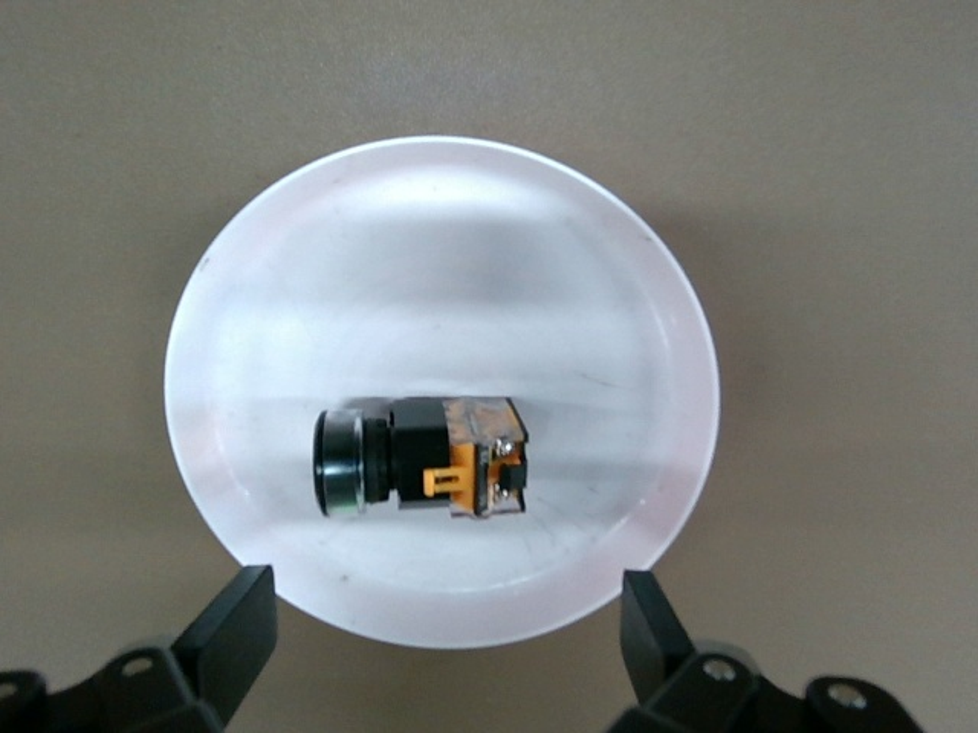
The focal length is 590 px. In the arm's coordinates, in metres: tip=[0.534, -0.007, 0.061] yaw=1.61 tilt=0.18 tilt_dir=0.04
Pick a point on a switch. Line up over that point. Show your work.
Switch: at (420, 458)
Where the gripper would land: (458, 519)
Offset right in the picture ~ -0.012 m
Offset up in the picture ~ 0.023 m
Picture right, in the arm's axes = (cos(yaw), sin(yaw)) = (cos(1.61), sin(1.61)) = (-0.039, 0.999)
Picture up, in the arm's axes = (-sin(yaw), cos(yaw)) = (-0.999, -0.039)
Move = offset right * picture right + offset up * picture up = -0.012 * (-0.039, 0.999) + 0.023 * (-0.999, -0.039) = (-0.023, -0.013) m
New position = tip + move = (0.534, -0.007) + (-0.023, -0.013) = (0.511, -0.020) m
Length of the move = sqrt((-0.023)**2 + (-0.013)**2) = 0.026 m
Already lined up (within 0.02 m)? 0.026 >= 0.02, so no
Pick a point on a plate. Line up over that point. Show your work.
Plate: at (442, 228)
Where the gripper would land: (458, 519)
Offset right in the picture ~ -0.004 m
Offset up in the picture ~ 0.092 m
Picture right, in the arm's axes = (cos(yaw), sin(yaw)) = (cos(1.61), sin(1.61)) = (-0.039, 0.999)
Picture up, in the arm's axes = (-sin(yaw), cos(yaw)) = (-0.999, -0.039)
Move = offset right * picture right + offset up * picture up = -0.004 * (-0.039, 0.999) + 0.092 * (-0.999, -0.039) = (-0.092, -0.008) m
New position = tip + move = (0.534, -0.007) + (-0.092, -0.008) = (0.442, -0.015) m
Length of the move = sqrt((-0.092)**2 + (-0.008)**2) = 0.092 m
Already lined up (within 0.02 m)? 0.092 >= 0.02, so no
